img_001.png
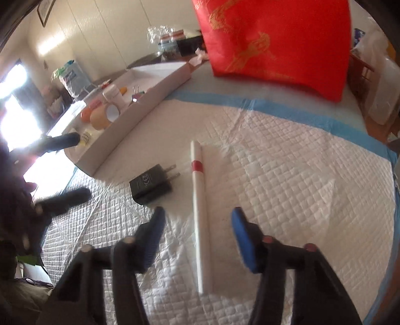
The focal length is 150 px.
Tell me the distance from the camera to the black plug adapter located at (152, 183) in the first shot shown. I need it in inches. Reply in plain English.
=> The camera is 5.9 inches from the black plug adapter located at (152, 183) in the first shot shown.
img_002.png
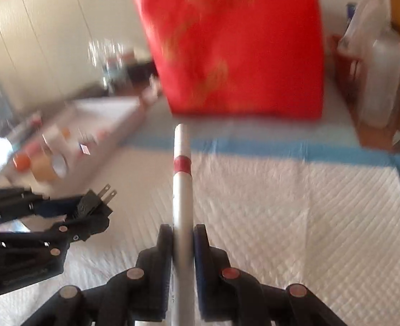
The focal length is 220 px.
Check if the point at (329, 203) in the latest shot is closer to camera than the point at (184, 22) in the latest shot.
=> Yes
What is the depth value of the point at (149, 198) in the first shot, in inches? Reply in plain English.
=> Close to 6.2 inches.
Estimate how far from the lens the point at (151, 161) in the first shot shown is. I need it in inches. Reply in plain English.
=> 7.7 inches, roughly.
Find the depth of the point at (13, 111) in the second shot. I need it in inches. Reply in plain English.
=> 50.2 inches from the camera.
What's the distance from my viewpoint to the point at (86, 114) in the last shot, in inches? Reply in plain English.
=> Maybe 19.4 inches.
